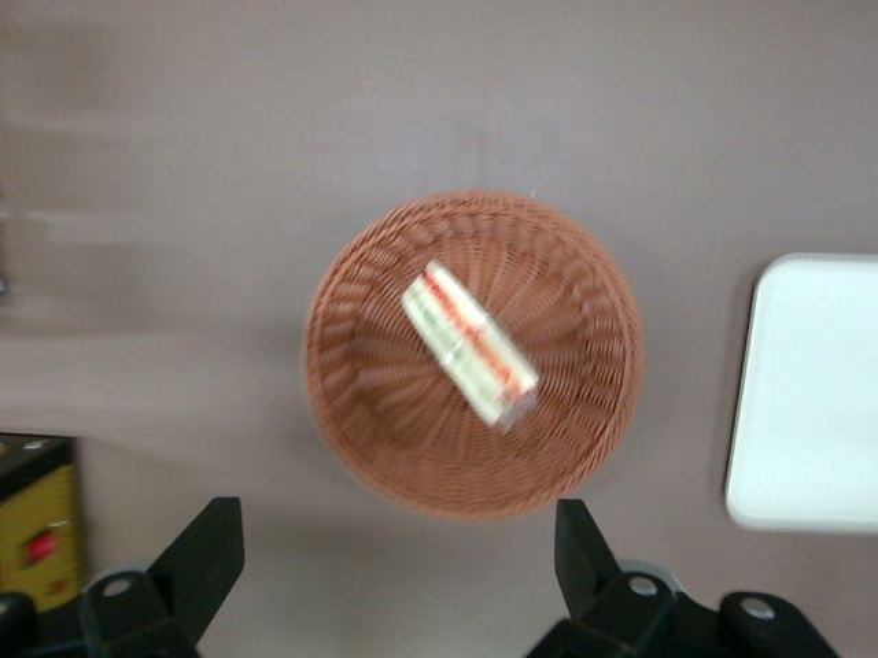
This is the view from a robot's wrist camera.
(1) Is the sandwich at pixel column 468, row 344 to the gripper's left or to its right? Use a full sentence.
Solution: For alignment with the sandwich at pixel column 468, row 344, the direction of travel is right.
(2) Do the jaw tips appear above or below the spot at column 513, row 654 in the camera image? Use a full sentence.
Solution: In the camera image, the jaw tips are above the spot at column 513, row 654.
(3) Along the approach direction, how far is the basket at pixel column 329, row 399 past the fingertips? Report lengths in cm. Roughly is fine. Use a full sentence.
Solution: Projected onto the approach axis, the distance from the fingertips to the basket at pixel column 329, row 399 comes to 31 cm.
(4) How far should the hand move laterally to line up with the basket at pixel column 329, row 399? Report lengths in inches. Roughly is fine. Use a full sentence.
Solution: The sideways correction needed to align the end effector with the basket at pixel column 329, row 399 is 3 in to the left.
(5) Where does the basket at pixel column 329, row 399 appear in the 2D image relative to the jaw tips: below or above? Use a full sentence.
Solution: In the 2D image, the basket at pixel column 329, row 399 is above the jaw tips.
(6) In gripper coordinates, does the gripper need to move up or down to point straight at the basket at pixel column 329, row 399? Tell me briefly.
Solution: It's down.
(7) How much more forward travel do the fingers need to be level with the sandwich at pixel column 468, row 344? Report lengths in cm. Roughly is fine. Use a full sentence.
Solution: The remaining forward travel before the fingers are even with the sandwich at pixel column 468, row 344 is 25 cm.
